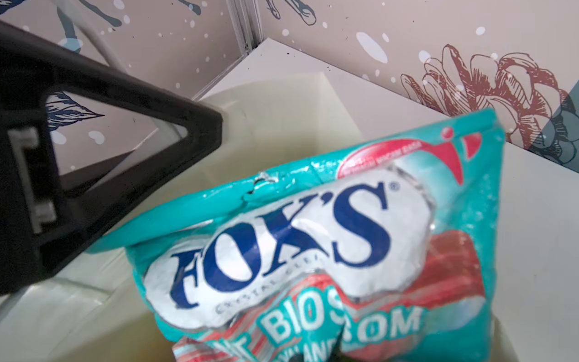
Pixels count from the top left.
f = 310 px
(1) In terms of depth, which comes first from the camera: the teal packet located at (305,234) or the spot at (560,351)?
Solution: the teal packet located at (305,234)
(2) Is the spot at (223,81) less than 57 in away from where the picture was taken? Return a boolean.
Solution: true
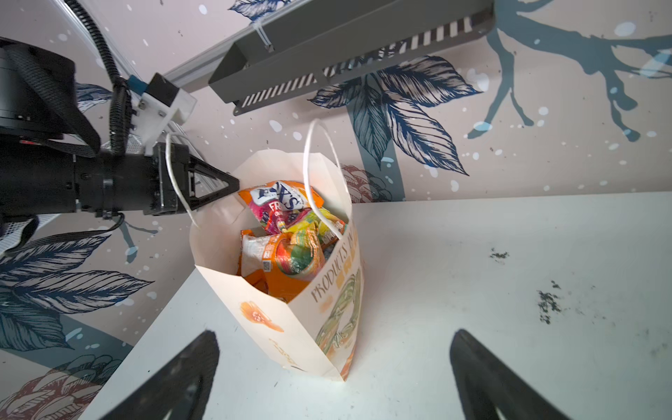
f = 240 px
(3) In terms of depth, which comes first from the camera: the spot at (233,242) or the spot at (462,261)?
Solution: the spot at (233,242)
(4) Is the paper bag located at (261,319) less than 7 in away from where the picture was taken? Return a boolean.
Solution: false
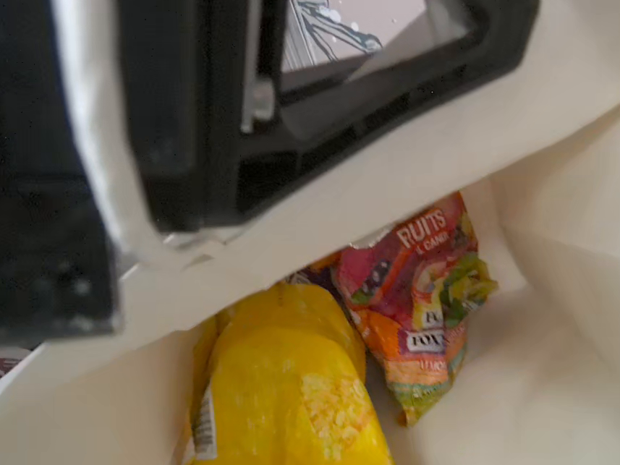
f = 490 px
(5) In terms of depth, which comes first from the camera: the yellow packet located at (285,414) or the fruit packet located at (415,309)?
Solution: the yellow packet
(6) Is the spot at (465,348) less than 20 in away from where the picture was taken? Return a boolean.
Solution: true
